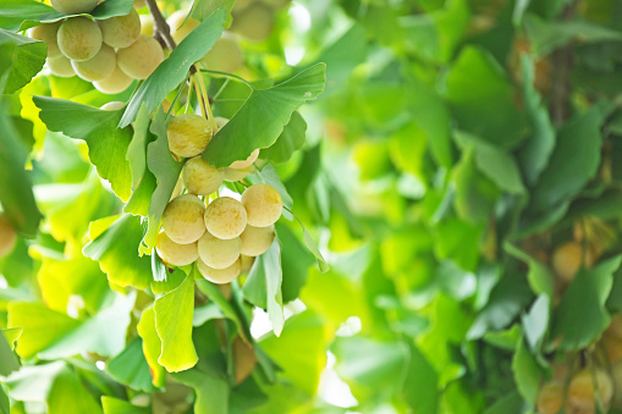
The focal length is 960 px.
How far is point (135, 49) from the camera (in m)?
0.526
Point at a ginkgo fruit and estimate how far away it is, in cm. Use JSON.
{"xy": [185, 219], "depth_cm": 48.2}
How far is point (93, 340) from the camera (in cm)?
63.5
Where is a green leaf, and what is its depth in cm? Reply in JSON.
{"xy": [161, 176], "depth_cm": 47.5}
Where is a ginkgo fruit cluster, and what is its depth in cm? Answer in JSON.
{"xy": [219, 217], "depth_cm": 48.2}
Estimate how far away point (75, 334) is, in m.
0.645
